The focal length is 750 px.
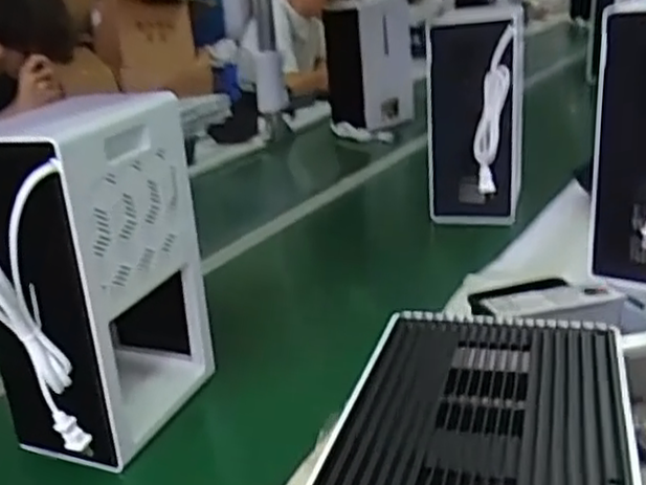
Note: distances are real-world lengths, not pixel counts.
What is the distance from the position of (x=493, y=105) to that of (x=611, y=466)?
36.77 inches

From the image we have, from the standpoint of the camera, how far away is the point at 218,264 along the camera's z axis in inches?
56.26

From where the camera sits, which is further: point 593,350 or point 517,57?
point 517,57

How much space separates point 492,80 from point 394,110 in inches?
40.68

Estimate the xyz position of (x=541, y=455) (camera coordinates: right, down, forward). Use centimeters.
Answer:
(10.5, 10.3, 37.8)

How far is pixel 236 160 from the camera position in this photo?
2.014 m

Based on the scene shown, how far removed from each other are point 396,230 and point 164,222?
99.9 centimetres

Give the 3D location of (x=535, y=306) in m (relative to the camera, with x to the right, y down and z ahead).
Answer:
(0.179, 0.055, 0.669)

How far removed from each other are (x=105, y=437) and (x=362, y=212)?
98.0 centimetres

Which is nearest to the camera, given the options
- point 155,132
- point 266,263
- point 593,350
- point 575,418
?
point 575,418

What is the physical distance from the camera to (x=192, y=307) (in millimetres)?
871

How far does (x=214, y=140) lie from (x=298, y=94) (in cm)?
57.3

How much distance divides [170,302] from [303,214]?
0.670m

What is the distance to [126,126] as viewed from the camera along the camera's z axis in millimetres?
710

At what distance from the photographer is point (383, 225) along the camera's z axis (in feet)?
5.574

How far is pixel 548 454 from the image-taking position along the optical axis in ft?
1.240

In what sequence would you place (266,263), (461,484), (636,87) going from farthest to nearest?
(266,263) → (636,87) → (461,484)

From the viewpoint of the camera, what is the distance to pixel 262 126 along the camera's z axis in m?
2.293

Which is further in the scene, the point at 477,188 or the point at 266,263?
the point at 266,263

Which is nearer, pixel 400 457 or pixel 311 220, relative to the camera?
pixel 400 457

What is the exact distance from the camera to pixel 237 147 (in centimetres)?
213.3

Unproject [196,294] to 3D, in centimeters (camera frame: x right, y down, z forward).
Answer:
(-14.8, 6.1, 86.7)

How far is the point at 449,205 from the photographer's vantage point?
138.9 centimetres
